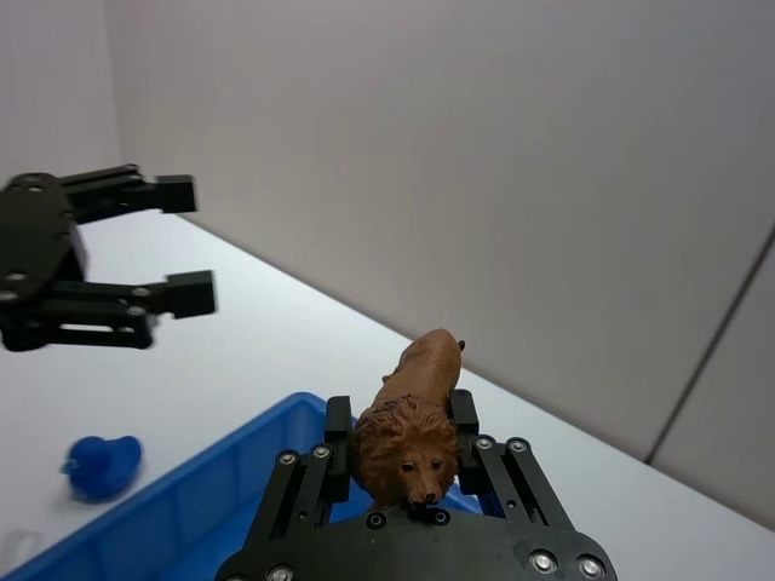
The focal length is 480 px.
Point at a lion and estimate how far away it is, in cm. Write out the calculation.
Location: (406, 424)
Edge pixels: (361, 416), (453, 420)
Size in pixels = √((453 − 361)² + (420 − 416)²) = 92 px
True size ≈ 2.9 cm
Distance from the camera = focal length × true size / size in pixels = 480 × 2.9 / 92 = 15.1 cm
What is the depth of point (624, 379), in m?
0.45
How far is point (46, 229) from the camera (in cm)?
19.1
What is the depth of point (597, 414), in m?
0.48
